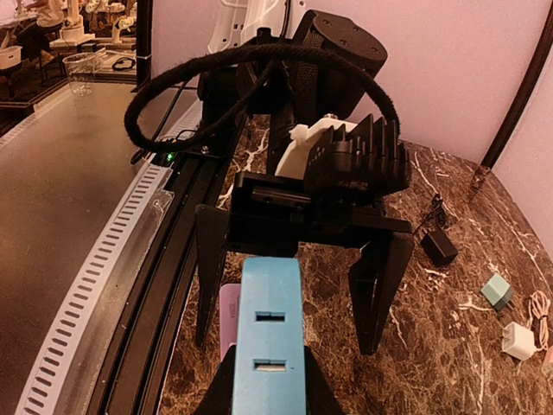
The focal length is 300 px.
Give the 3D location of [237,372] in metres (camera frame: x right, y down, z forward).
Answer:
(-0.007, 0.038, 0.061)

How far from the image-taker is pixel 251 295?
0.246ft

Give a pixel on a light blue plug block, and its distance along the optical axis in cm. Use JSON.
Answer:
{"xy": [269, 338], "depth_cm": 6.7}

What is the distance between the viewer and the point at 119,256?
0.30 m

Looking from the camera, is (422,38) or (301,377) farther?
(422,38)

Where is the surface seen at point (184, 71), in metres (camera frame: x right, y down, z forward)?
(-0.030, -0.049, 0.095)

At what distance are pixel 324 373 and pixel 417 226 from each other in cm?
29.6

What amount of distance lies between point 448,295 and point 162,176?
1.440 ft

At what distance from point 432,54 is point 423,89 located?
0.10 meters

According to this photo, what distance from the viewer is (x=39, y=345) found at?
0.20 m

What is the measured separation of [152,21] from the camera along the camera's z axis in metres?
0.58

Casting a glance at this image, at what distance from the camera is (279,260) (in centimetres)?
8.4

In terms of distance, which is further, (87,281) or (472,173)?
(472,173)

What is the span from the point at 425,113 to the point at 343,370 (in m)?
0.69

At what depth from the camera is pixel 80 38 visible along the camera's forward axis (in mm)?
905

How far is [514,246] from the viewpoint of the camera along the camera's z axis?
444mm

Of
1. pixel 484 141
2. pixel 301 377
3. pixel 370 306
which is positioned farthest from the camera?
pixel 484 141

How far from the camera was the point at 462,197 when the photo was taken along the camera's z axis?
1.760 feet
